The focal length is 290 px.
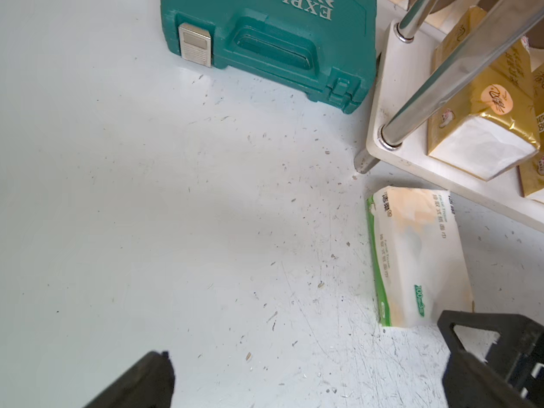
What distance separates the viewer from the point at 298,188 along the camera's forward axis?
1.083 feet

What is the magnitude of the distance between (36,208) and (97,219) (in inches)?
1.77

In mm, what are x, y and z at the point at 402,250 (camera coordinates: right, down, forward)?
(130, 44, 274)

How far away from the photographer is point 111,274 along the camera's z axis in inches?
10.56

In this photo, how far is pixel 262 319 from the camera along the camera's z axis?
0.280 m

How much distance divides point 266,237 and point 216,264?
0.180 ft

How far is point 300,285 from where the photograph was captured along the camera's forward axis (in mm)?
297

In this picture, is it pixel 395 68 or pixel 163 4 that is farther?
pixel 395 68

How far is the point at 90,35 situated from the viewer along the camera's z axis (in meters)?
0.334

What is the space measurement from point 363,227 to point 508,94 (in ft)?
0.617

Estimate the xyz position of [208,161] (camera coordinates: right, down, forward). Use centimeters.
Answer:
(-6.5, -4.2, 31.8)

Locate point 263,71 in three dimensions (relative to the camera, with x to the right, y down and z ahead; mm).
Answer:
(-8, -142, 335)

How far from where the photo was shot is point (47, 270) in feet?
0.856

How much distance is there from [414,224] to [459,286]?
7.4cm

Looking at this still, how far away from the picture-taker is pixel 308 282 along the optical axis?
0.299 meters

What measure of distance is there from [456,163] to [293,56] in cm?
22.0

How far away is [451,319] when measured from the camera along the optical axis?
8.78 inches

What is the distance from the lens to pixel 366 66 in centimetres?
33.1

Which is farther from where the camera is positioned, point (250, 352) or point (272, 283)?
point (272, 283)

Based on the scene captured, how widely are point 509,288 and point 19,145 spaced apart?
0.564 meters

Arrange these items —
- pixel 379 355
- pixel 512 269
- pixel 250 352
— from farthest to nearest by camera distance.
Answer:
1. pixel 512 269
2. pixel 379 355
3. pixel 250 352

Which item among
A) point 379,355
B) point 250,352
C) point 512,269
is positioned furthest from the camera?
point 512,269

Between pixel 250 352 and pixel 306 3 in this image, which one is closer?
pixel 250 352
